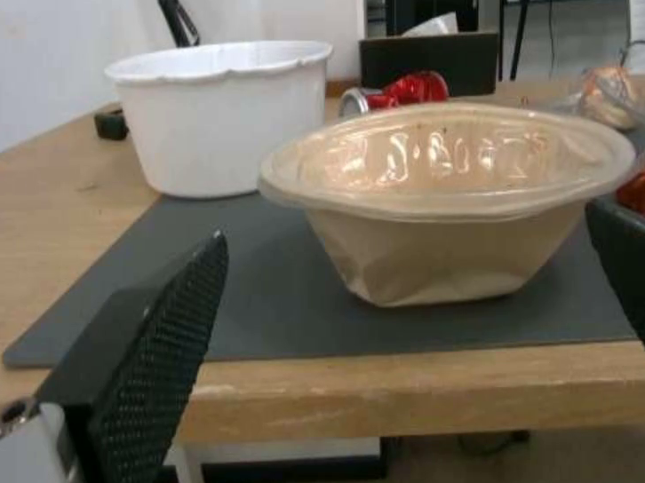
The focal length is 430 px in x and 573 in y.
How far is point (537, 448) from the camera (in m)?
1.12
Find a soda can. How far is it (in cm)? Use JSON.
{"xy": [394, 91], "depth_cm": 53.0}
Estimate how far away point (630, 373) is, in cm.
20.6
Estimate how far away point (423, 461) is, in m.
1.12
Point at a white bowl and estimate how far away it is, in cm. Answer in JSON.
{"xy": [221, 112], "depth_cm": 37.2}
